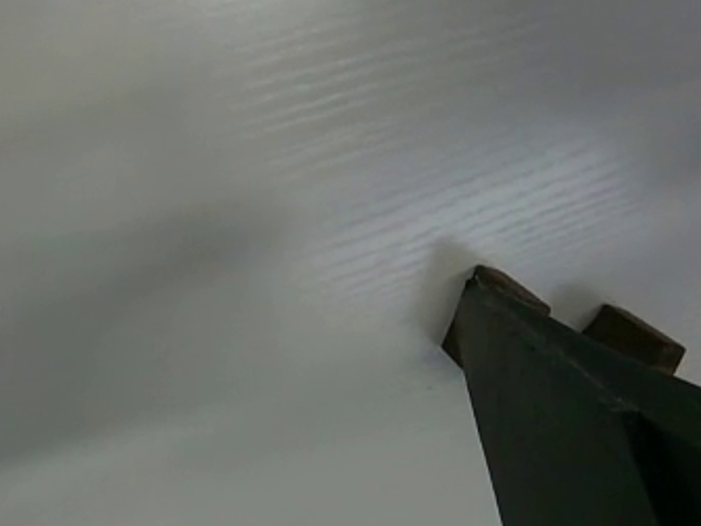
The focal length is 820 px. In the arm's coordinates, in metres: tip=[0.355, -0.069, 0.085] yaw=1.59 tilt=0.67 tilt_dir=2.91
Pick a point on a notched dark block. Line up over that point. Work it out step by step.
Notched dark block: at (616, 326)
Where the gripper would land: (174, 208)
Error right in the image ≈ 0.137 m
Error up in the image ≈ -0.045 m
Image right, in the arm's axes = (cos(yaw), sin(yaw)) = (cos(1.59), sin(1.59)) = (-0.019, 1.000)
Image up, in the arm's axes = (-sin(yaw), cos(yaw)) = (-1.000, -0.019)
Move = error right × image right + error up × image up = 0.137 × (-0.019, 1.000) + (-0.045) × (-1.000, -0.019) = (0.042, 0.138) m
Target = tip + move = (0.355, -0.069) + (0.042, 0.138) = (0.397, 0.069) m
Distance to move = √(0.042² + 0.138²) = 0.144 m
Lined up to begin with (within 0.02 m)? 0.144 ≥ 0.02, so no
